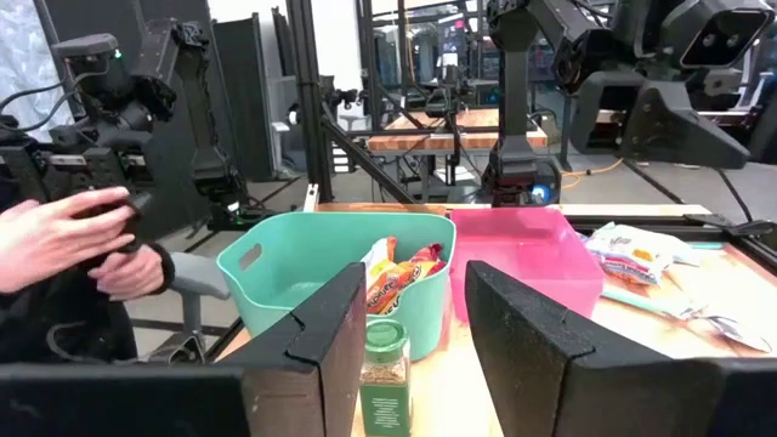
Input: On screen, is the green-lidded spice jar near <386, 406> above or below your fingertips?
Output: Below.
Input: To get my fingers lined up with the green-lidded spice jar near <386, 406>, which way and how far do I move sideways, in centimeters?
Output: left: 1.0
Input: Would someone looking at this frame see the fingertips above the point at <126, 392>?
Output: Yes.
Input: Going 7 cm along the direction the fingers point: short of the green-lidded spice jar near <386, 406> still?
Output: Yes.
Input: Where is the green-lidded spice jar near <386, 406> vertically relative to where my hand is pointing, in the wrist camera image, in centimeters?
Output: down: 21.1
